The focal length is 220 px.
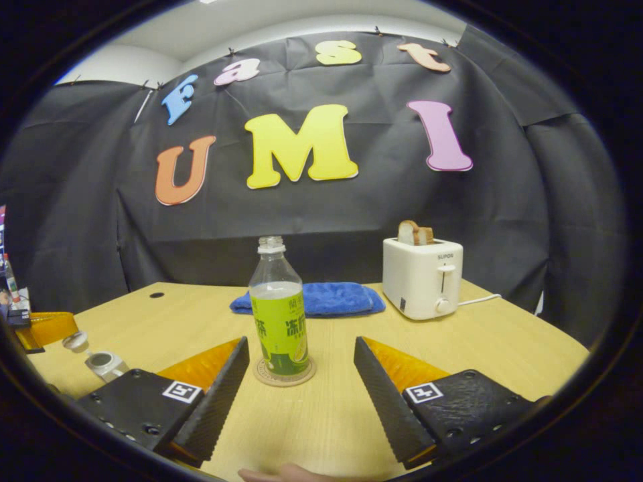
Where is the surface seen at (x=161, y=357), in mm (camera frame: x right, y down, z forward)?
(-281, 236, 246)

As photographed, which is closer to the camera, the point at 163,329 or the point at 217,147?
the point at 163,329

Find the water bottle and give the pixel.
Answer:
(278, 318)

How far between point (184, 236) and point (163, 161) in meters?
0.445

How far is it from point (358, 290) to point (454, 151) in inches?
21.87

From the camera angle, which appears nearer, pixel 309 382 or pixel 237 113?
pixel 309 382

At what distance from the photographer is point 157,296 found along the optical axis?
53.7 cm

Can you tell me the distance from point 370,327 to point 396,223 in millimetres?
342

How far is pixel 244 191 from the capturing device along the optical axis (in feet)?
2.107

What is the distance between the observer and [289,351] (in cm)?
22.2

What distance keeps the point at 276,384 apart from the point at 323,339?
14.4 cm

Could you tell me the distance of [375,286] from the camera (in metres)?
0.610

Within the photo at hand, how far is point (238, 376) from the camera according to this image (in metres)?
0.106

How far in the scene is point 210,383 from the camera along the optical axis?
75 mm

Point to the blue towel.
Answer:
(315, 298)

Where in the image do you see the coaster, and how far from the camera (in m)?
(286, 380), 0.231 m

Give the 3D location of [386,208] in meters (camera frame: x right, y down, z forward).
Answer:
(0.185, -0.105, 0.587)

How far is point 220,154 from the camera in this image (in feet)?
2.154

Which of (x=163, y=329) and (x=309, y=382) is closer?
(x=309, y=382)

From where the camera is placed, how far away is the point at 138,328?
12.70 inches

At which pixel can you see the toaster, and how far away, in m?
[421,278], 0.360 m
